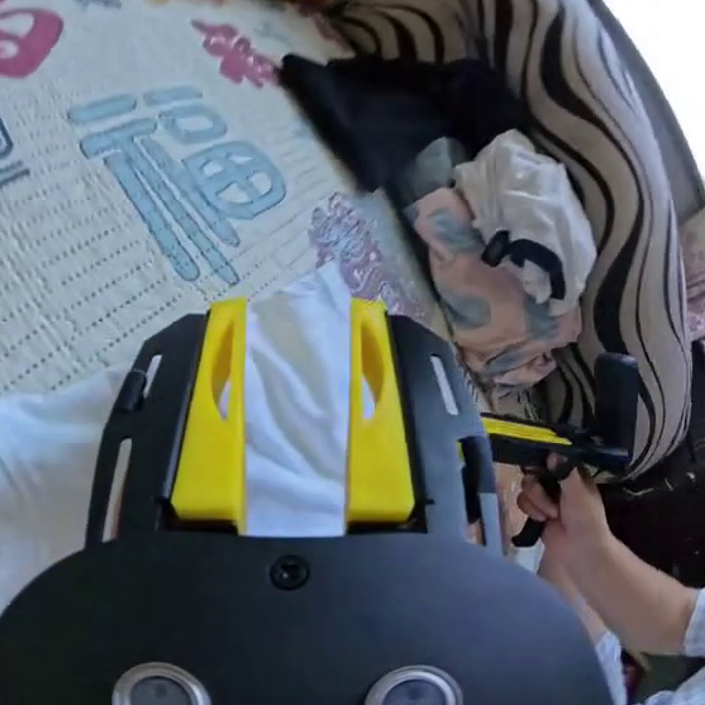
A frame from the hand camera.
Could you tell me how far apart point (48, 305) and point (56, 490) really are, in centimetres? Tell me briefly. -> Straight-line distance, point (48, 305) to point (56, 490): 10.7 centimetres.
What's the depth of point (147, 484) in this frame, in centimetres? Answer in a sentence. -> Point (147, 484) is at a depth of 6.3 centimetres.
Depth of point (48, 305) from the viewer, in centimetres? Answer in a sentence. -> The distance between the lens and point (48, 305) is 15.8 centimetres.
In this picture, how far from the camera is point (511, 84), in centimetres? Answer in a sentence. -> Point (511, 84) lies at roughly 49.3 centimetres from the camera.
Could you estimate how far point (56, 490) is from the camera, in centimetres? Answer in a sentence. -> Point (56, 490) sits 14.3 centimetres from the camera.
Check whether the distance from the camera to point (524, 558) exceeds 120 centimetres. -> nope
